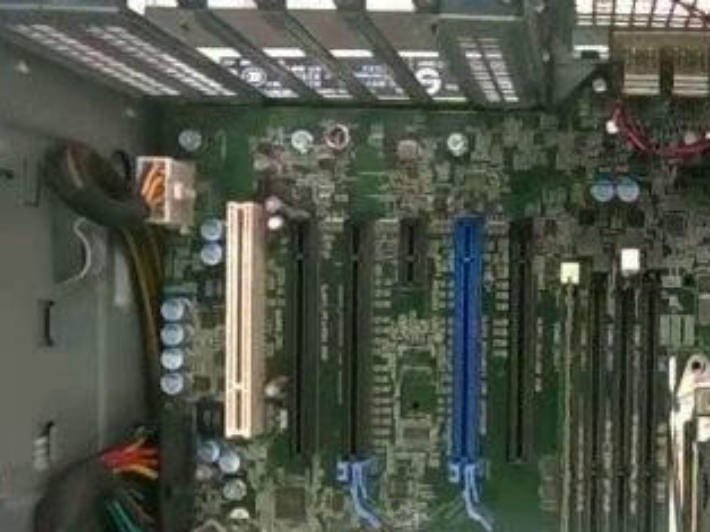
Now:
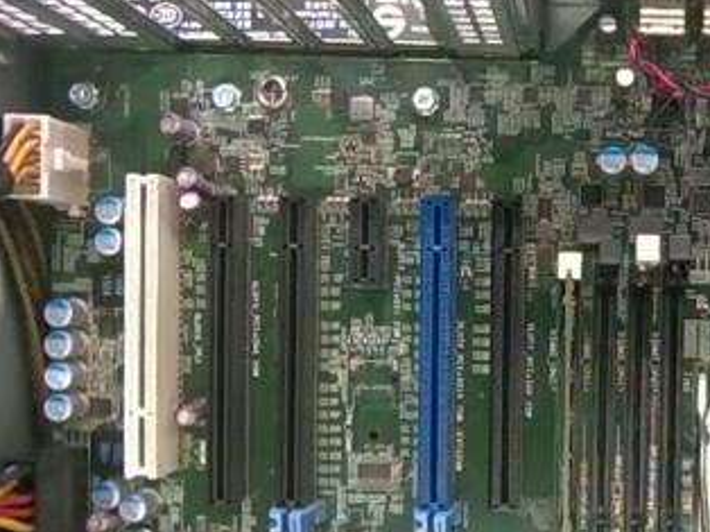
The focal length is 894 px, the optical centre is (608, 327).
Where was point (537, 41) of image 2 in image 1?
[544, 98]
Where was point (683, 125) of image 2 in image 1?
[659, 162]
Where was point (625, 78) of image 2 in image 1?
[613, 128]
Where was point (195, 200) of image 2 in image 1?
[279, 222]
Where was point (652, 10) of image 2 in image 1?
[633, 75]
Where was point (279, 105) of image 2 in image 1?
[342, 147]
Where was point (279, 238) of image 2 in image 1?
[344, 252]
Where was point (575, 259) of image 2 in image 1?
[574, 267]
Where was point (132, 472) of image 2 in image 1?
[231, 432]
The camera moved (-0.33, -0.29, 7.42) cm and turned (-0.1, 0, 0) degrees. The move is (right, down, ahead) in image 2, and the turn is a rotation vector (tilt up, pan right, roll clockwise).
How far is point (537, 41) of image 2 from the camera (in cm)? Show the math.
Same point in image 1: (544, 98)
Lens distortion: small
With the camera's turn undone = (544, 98) rotated by (0.1, 0, 0) degrees = (544, 96)
Parallax in y = 96 − 41 = 55 px
Pixels from centre = 96 − 327 = -231 px
Depth = (focal length × move down − pixels from centre × move ahead) / parallax = (894 × (-0.29) − (-231) × 7.42) / 55 = (-259.26 − (-1714.02)) / 55 = 1454.76 / 55 = 26.5 cm
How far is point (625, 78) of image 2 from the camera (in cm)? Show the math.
Same point in image 1: (613, 128)
Lens distortion: small
With the camera's turn undone = (613, 128) rotated by (0.1, 0, 0) degrees = (613, 126)
Parallax in y = 126 − 78 = 48 px
Pixels from centre = 126 − 327 = -201 px
Depth = (focal length × move down − pixels from centre × move ahead) / parallax = (894 × (-0.29) − (-201) × 7.42) / 48 = (-259.26 − (-1491.42)) / 48 = 1232.16 / 48 = 25.7 cm
